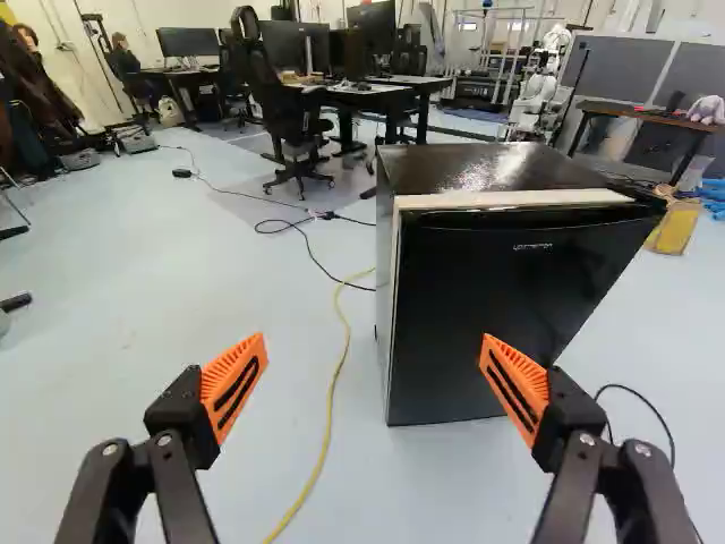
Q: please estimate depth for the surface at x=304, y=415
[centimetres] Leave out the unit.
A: 95.0
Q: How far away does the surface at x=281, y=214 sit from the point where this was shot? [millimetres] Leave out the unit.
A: 2137
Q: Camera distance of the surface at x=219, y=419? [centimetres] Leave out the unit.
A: 12.6
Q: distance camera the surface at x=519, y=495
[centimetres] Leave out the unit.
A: 78.9
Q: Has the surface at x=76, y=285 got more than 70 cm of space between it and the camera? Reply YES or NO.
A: YES
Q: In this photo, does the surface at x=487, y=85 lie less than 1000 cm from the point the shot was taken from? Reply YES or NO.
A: YES
